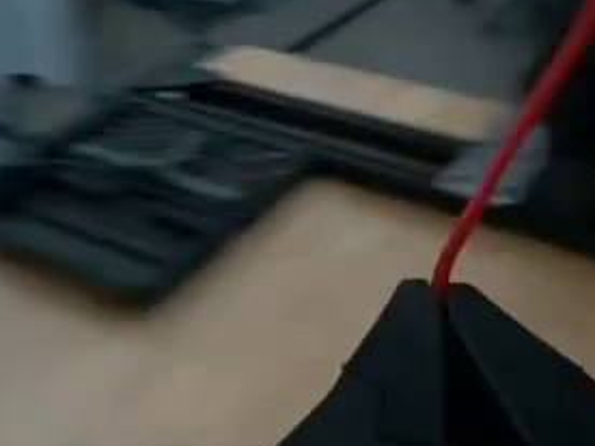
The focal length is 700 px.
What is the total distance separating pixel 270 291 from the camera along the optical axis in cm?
42.4

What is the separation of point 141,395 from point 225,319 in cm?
6.4

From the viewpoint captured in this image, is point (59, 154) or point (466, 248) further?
point (59, 154)

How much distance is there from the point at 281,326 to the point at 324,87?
0.31 m

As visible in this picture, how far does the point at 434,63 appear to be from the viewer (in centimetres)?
254.8

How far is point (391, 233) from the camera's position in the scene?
0.46 m

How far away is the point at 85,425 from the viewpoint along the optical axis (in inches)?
13.87

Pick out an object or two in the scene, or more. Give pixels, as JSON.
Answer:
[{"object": "red cord", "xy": [580, 29]}]

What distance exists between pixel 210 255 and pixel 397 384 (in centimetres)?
37.6

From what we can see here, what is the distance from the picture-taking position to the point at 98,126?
0.56m

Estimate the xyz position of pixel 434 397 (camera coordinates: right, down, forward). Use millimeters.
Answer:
(14, 17, 69)

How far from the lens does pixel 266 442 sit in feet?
1.10

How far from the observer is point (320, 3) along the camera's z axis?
10.133ft

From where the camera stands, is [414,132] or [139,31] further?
[139,31]

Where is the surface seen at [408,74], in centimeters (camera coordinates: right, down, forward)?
(40.4, -53.8, 247.8)

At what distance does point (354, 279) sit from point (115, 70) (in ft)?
7.51

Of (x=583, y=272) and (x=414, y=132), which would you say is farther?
(x=414, y=132)

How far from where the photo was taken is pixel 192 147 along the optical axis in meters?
0.52
